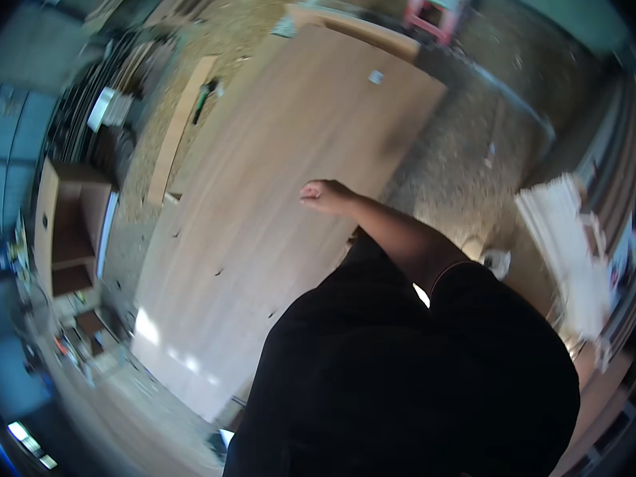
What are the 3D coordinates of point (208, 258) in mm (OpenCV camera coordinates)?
(-403, 72, 846)

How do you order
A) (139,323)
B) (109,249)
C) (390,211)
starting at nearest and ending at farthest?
(390,211), (139,323), (109,249)

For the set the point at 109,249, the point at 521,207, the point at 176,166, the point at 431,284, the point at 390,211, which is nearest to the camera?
the point at 431,284

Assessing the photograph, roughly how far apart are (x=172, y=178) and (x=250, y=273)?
44.59 inches

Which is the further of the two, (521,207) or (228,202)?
(521,207)

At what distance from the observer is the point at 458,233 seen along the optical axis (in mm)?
1216

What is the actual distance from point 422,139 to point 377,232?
1.032m

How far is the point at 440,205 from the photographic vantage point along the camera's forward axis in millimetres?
1222

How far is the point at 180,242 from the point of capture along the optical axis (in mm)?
867

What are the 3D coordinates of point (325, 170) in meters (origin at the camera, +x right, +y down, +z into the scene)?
(0.022, -0.207, 0.735)

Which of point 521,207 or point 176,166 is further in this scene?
point 176,166

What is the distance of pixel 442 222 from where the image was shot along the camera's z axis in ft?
4.044

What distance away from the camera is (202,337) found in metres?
0.885

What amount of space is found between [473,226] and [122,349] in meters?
2.968

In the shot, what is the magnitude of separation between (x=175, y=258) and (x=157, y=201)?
86.2 centimetres

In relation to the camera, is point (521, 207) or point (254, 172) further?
point (521, 207)

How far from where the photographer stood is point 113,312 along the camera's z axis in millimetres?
1611

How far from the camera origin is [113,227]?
61.46 inches

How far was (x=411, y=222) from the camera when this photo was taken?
0.387 metres

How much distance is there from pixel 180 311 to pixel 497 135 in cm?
193.1

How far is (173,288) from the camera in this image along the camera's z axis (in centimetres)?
88.8

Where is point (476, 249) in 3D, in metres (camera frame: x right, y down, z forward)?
(0.907, 0.061, 1.192)

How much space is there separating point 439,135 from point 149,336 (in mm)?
1863
